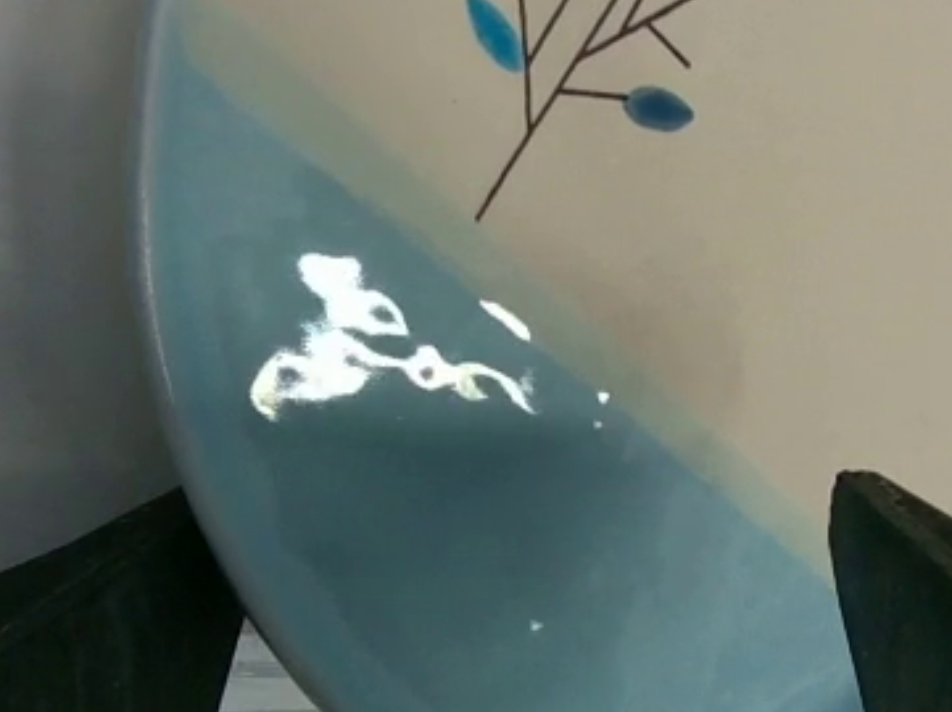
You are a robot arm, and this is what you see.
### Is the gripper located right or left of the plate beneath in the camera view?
left

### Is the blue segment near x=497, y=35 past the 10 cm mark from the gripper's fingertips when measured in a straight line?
No

